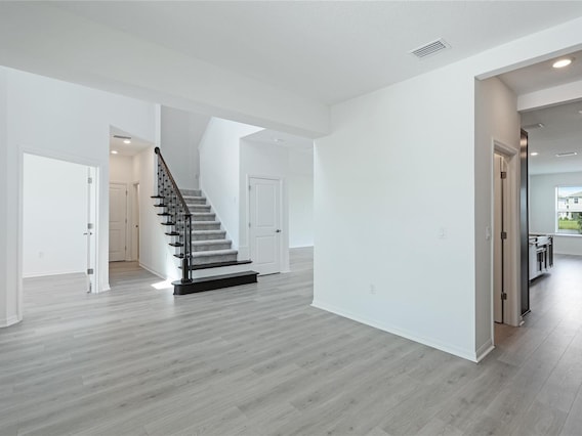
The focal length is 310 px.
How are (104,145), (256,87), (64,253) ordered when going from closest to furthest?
(256,87)
(104,145)
(64,253)

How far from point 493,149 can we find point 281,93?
2384 millimetres

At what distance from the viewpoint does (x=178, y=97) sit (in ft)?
9.46

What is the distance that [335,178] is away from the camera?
4.19 meters

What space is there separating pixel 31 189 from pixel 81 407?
666cm

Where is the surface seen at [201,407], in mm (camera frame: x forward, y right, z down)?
(2156, -616, 1314)

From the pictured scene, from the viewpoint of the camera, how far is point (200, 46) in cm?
275

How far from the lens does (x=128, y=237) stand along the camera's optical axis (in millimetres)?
9052

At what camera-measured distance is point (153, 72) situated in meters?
2.72

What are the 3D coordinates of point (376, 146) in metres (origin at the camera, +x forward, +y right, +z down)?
(3.63, 1.02, -0.85)

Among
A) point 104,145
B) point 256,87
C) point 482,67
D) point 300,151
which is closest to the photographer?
point 482,67

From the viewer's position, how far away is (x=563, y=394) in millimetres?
2198

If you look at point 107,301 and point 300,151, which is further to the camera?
point 300,151

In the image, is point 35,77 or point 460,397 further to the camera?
point 35,77

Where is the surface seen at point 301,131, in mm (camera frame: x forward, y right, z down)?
(4025, 147, -1131)

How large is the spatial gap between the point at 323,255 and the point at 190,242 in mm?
2570

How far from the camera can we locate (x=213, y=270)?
5.93 meters

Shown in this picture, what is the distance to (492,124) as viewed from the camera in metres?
3.08

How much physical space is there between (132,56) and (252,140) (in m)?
4.05

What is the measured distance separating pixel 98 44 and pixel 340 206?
2980 millimetres

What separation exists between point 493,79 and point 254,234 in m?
4.99

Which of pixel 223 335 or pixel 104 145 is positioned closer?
pixel 223 335

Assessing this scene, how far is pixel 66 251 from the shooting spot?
727 cm
